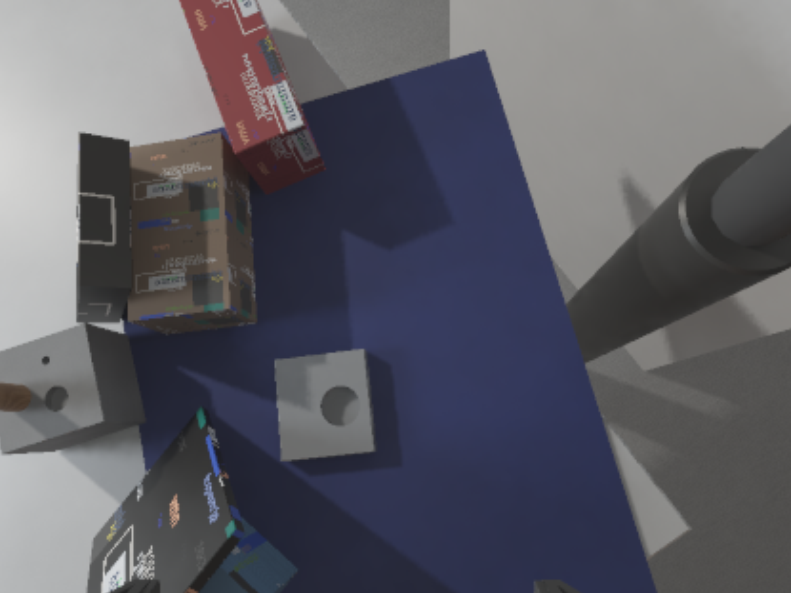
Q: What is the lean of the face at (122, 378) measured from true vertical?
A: approx. 0 deg
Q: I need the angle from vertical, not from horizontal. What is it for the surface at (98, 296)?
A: approx. 0 deg
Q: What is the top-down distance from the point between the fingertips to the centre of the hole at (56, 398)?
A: approx. 23.9 cm
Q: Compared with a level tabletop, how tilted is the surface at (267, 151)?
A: approx. 89 deg
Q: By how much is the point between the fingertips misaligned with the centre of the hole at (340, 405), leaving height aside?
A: approx. 7.1 cm
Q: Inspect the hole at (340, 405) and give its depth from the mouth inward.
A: approx. 1.0 cm
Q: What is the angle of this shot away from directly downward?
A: approx. 15 deg
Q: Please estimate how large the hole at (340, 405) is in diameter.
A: approx. 2.8 cm
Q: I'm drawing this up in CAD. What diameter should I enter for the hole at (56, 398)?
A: approx. 1.7 cm
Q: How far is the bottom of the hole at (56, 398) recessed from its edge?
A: approx. 0.6 cm
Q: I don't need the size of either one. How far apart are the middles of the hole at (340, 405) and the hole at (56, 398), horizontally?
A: approx. 18.3 cm
